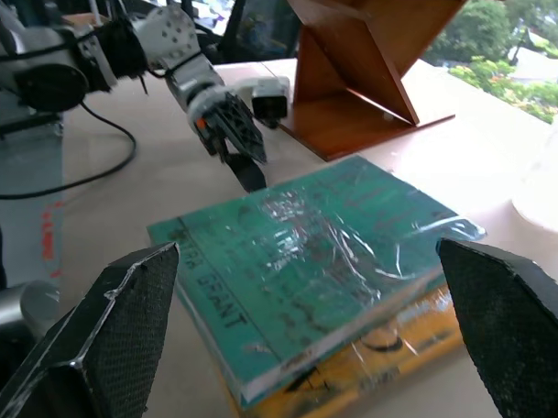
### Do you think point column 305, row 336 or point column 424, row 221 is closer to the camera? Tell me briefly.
Point column 305, row 336, I think.

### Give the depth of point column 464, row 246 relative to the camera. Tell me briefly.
It's about 8.9 cm away.

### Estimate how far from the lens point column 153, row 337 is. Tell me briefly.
8.0 cm from the camera.

